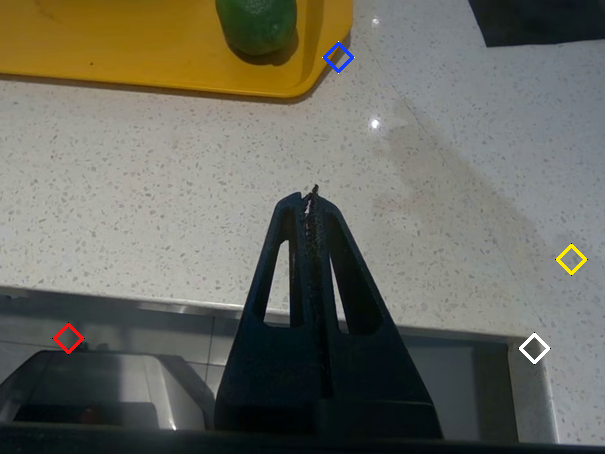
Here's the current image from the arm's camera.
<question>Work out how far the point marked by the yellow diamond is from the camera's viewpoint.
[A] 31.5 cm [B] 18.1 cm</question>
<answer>A</answer>
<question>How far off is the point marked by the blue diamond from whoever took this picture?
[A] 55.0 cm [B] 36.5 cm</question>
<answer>B</answer>
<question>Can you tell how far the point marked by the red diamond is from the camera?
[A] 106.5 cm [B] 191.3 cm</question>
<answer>A</answer>
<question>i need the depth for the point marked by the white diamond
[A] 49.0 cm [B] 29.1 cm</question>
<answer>B</answer>
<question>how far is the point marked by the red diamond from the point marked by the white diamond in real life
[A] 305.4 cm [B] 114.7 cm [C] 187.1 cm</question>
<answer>B</answer>
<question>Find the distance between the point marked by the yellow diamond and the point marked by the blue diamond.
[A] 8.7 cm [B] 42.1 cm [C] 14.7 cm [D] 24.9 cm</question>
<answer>D</answer>
